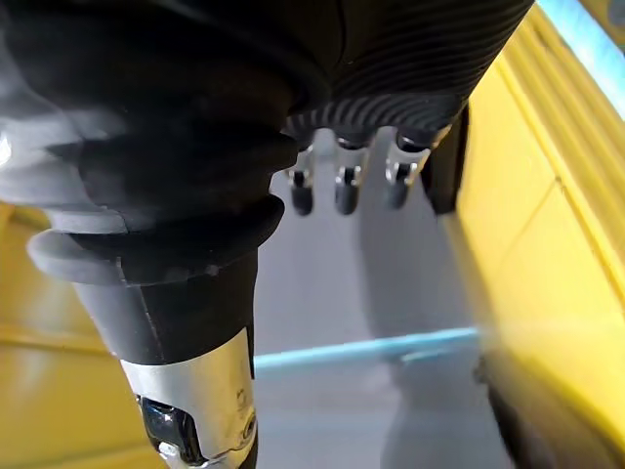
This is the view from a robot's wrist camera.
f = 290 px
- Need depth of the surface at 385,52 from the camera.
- 0.071 m
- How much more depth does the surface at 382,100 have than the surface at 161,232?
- 0.027 m
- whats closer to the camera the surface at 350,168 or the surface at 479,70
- the surface at 479,70
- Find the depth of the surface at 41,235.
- 0.067 m
